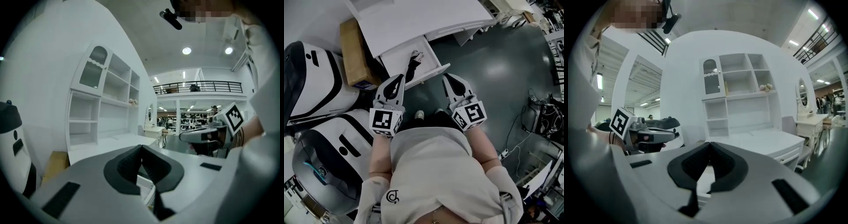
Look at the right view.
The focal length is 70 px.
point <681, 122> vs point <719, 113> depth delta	6.5 inches
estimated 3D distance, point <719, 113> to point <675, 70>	47.2 inches
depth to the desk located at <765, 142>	17.3 inches
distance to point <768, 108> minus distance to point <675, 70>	-15.1 inches
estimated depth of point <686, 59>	41.5 inches
